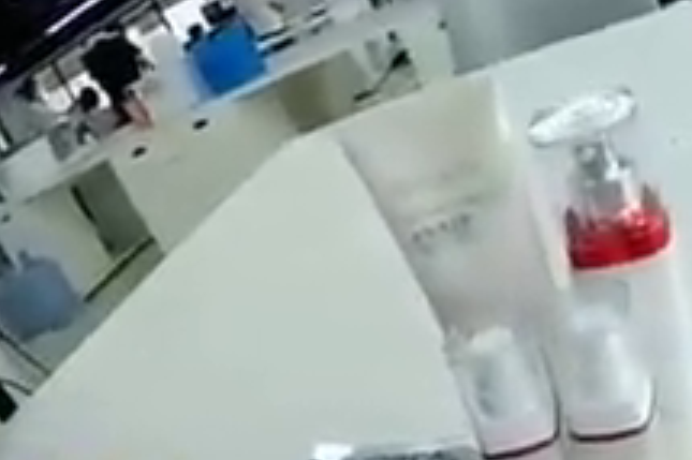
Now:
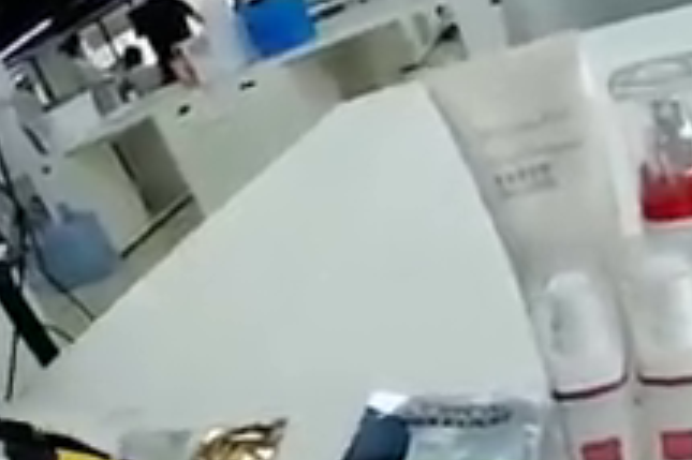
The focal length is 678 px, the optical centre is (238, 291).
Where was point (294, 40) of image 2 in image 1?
[245, 76]
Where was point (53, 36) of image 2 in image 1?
[8, 82]
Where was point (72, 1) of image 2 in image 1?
[26, 45]
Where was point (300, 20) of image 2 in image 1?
[251, 56]
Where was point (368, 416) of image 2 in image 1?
out of view
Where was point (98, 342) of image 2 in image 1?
[52, 398]
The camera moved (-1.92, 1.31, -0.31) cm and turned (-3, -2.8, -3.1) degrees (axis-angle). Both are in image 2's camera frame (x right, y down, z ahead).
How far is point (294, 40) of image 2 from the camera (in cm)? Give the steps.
Match in image 1: (245, 76)
Lens distortion: too large to triangulate
Depth ≈ 288.2 cm
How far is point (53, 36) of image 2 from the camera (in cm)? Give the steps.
Match in image 1: (8, 82)
Lens distortion: too large to triangulate
Depth ≈ 523.8 cm
